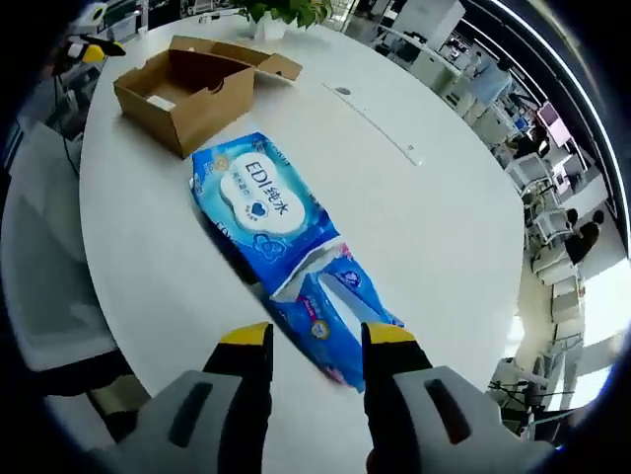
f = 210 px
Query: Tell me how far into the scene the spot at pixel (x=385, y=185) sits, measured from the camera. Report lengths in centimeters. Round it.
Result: About 32 centimeters
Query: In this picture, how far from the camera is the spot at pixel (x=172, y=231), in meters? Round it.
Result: About 0.21 meters
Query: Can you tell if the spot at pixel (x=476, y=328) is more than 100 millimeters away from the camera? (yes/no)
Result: Yes
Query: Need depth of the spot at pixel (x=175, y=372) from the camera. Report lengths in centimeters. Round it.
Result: About 15 centimeters
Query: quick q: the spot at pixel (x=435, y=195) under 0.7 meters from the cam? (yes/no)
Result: Yes
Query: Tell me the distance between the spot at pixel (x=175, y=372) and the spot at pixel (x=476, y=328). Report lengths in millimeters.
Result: About 469 millimeters
